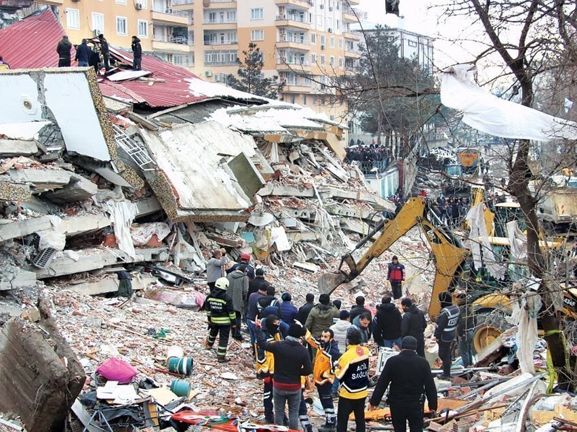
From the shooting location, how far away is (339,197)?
23.4 m

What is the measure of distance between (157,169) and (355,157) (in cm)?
2275

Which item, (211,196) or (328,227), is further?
(328,227)

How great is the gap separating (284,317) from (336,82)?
391 centimetres

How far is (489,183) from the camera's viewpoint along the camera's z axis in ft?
26.1

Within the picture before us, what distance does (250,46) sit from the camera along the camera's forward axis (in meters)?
48.1

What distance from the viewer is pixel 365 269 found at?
20247 millimetres

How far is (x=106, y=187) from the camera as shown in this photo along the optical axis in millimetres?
15829

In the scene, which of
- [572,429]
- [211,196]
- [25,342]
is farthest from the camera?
[211,196]

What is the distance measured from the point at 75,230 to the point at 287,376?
6914 mm

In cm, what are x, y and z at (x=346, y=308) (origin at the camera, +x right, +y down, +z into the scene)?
(126, 199, 1674)

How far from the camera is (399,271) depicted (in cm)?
1763

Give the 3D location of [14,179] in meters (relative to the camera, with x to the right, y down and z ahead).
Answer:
(-4.71, -0.64, 13.64)

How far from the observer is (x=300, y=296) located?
17.1 meters

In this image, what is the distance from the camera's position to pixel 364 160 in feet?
123

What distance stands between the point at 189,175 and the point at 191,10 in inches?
1906

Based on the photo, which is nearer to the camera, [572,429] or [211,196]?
[572,429]

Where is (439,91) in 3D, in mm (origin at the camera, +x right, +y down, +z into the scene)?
(1727, -1436, 8881)

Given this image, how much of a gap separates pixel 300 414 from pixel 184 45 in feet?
147

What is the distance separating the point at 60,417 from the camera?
8.45 m

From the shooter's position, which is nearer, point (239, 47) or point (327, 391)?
point (327, 391)

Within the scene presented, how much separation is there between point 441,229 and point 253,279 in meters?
3.29

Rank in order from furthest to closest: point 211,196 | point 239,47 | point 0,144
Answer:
point 239,47 → point 211,196 → point 0,144
